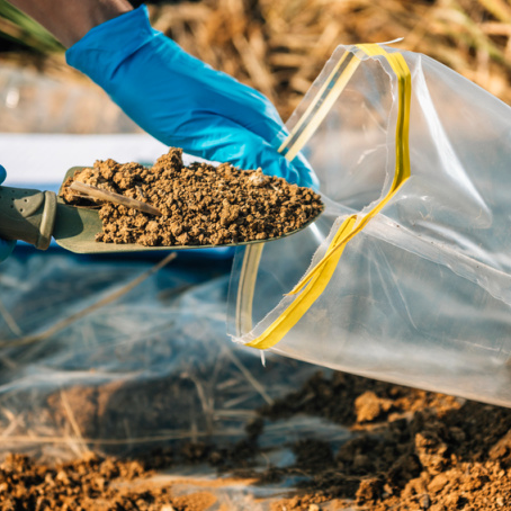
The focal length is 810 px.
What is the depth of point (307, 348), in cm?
54.1
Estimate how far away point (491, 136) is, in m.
0.53
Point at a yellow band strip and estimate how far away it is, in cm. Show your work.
Position in the image: (352, 222)
Endpoints: (267, 348), (406, 62)
Span in pixels = sqrt((406 - 267)^2 + (348 - 62)^2) = 318 px
Real span: about 19.6 cm
Distance from the camera = focal length * real span / span in pixels = 810 * 19.6 / 318 = 49.9 cm
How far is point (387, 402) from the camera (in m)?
0.62
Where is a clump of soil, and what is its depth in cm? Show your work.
Position in the image: (196, 204)
Endpoints: (61, 195), (322, 208)
Span in pixels = sqrt((322 - 61)^2 + (208 - 195)^2) = 261 px
Real span: about 16.8 cm
Distance from the camera = focal length * real span / span in pixels = 810 * 16.8 / 261 = 52.1 cm
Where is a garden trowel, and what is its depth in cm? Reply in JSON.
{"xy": [37, 217], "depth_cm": 51.7}
